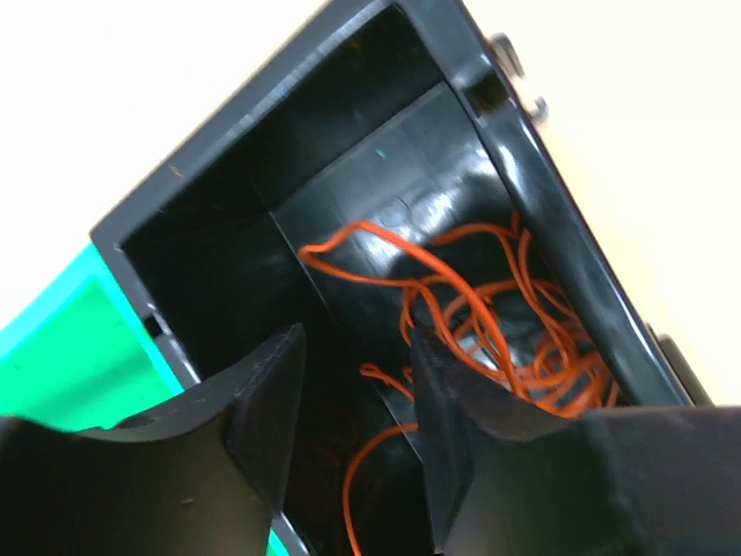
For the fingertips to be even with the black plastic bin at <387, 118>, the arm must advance 7.1 cm.
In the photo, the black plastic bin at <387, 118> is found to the right of the gripper.
